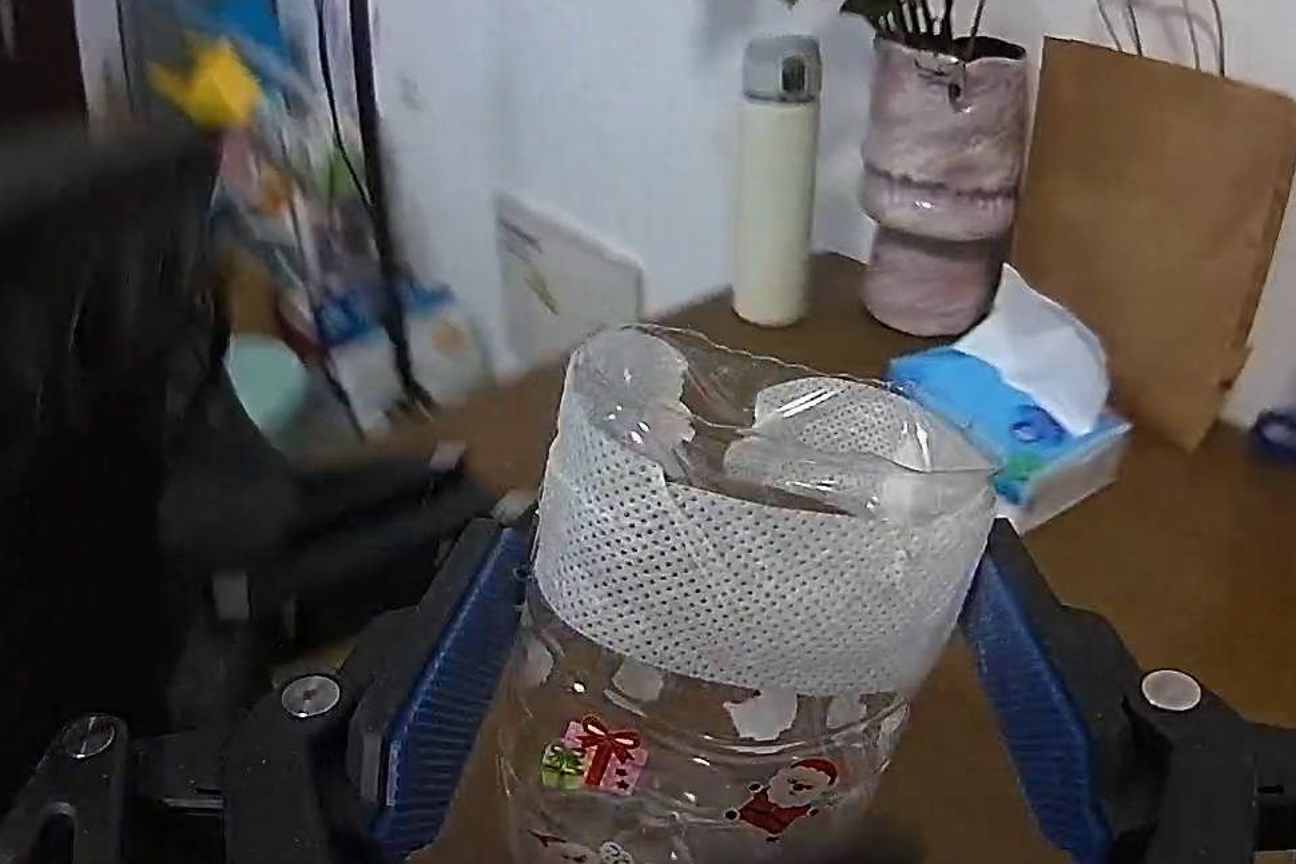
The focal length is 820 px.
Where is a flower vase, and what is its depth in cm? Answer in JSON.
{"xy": [949, 120], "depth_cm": 58.3}
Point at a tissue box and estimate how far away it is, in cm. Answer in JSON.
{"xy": [1045, 470], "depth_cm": 44.6}
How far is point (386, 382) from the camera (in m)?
1.48
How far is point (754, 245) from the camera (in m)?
0.67
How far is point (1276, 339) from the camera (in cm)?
54.3
